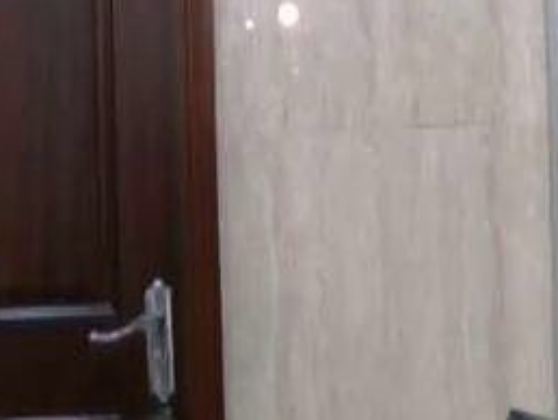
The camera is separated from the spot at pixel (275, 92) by 1.05 meters.
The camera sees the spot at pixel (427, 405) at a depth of 1.03 meters.
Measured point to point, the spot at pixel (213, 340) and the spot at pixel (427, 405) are 0.32 meters apart.
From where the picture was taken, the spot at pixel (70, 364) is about 1.14 meters away.
